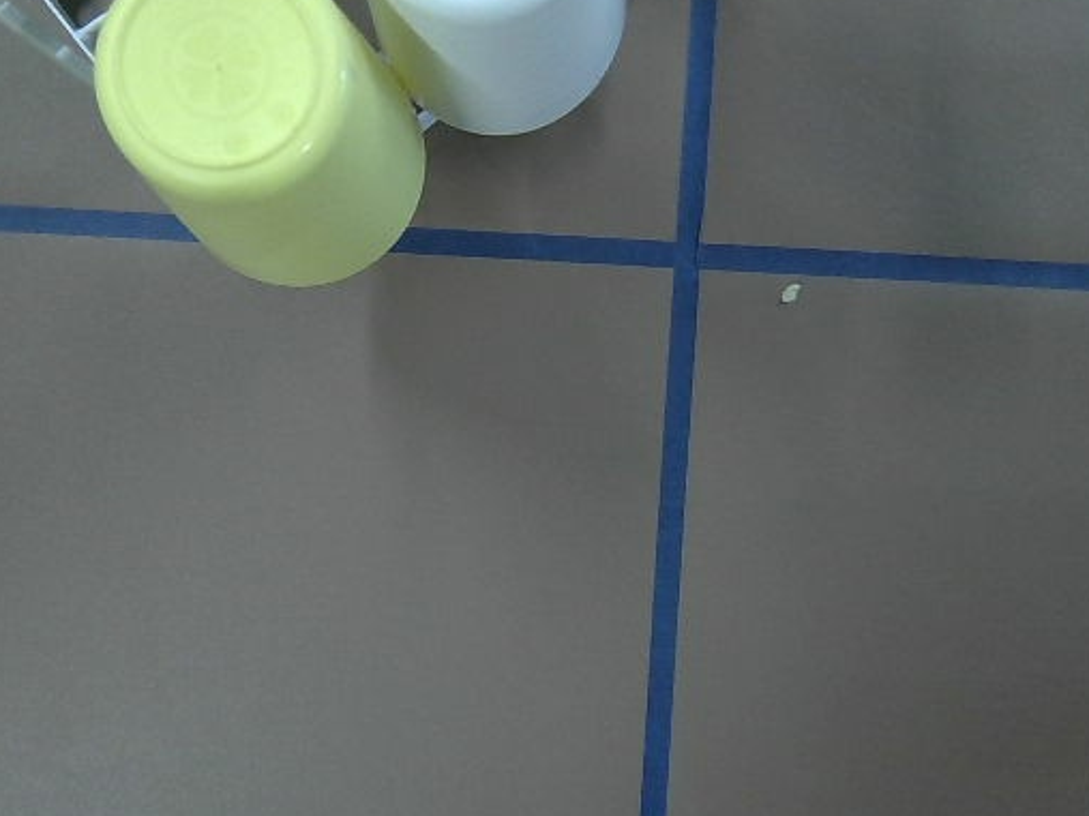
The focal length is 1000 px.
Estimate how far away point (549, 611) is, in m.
0.381
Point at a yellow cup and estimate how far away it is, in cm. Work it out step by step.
Pixel: (251, 106)
Opposite edges: (161, 196), (357, 33)
Size in pixels = √((357 − 161)² + (196 − 33)²) = 255 px
Real size ≈ 5.8 cm
Distance = focal length × real size / size in pixels = 1000 × 5.8 / 255 = 22.7 cm
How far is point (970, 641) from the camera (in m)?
0.379
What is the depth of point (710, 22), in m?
0.372
